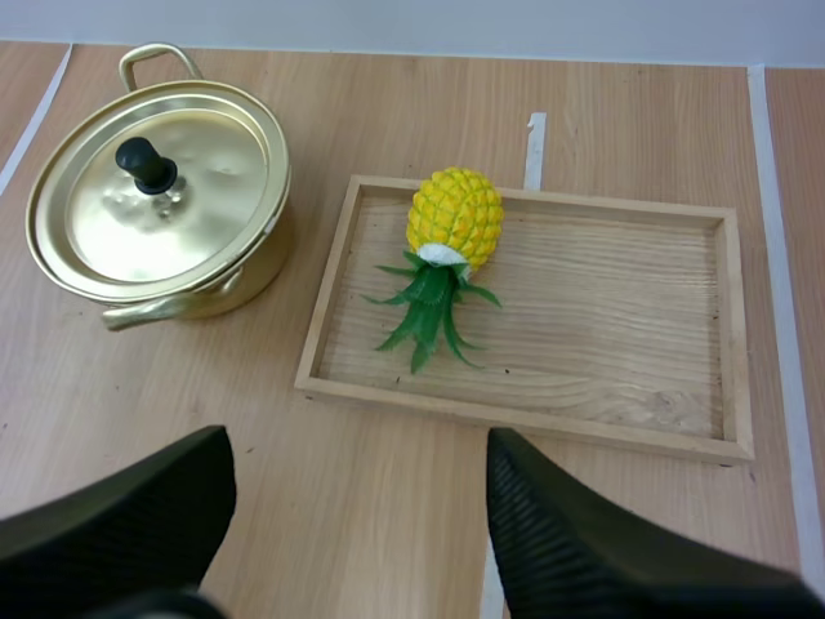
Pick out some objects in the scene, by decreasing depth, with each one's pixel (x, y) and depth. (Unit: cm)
- wooden tray: [620, 323]; 31.7 cm
- gold metal pot: [169, 200]; 30.7 cm
- yellow toy pineapple: [455, 217]; 29.3 cm

